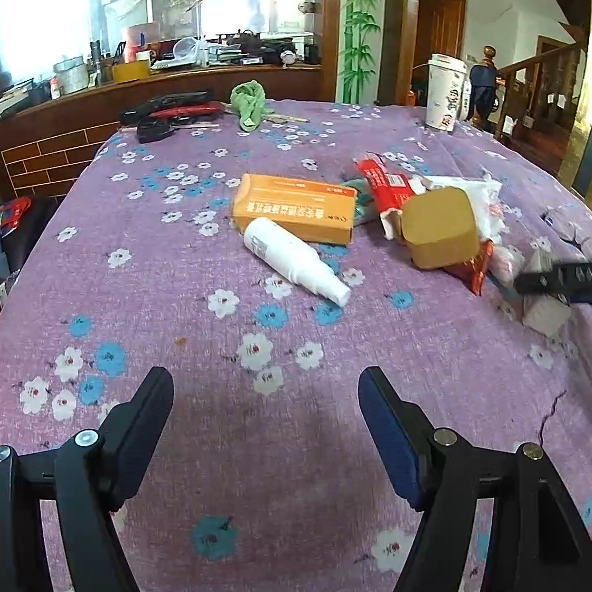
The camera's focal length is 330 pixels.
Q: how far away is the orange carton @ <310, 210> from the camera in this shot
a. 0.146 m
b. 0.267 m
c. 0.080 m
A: b. 0.267 m
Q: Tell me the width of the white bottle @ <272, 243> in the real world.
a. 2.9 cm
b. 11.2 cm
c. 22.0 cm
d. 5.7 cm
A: a. 2.9 cm
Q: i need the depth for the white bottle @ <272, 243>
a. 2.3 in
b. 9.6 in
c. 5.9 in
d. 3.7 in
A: b. 9.6 in
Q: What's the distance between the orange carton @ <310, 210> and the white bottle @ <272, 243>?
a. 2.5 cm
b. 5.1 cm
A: b. 5.1 cm
